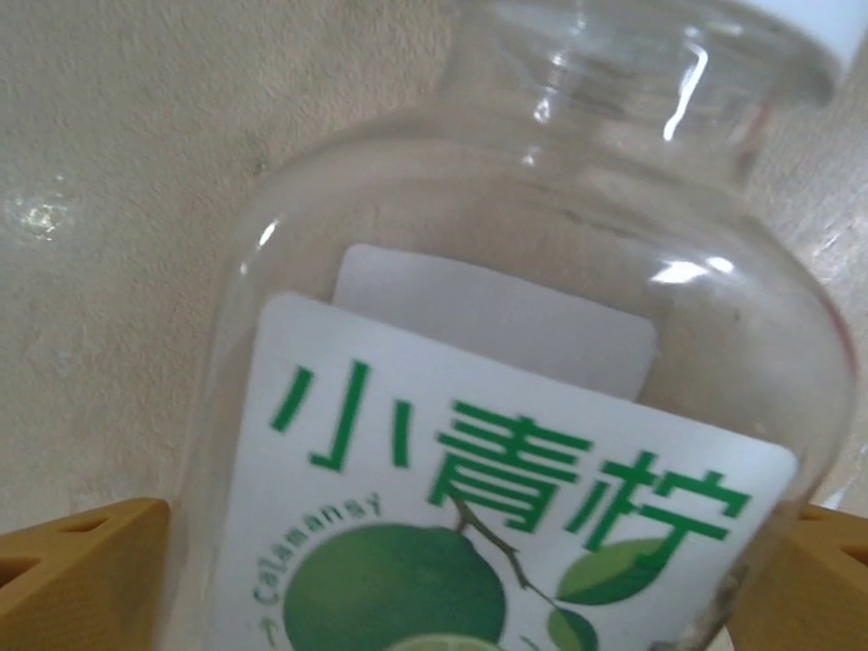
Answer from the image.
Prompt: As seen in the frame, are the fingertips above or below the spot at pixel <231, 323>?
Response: In the frame, the fingertips are below the spot at pixel <231, 323>.

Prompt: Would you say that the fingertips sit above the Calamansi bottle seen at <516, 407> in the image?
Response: No.

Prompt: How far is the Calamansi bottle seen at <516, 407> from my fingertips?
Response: Around 45 millimetres to the Calamansi bottle seen at <516, 407>.

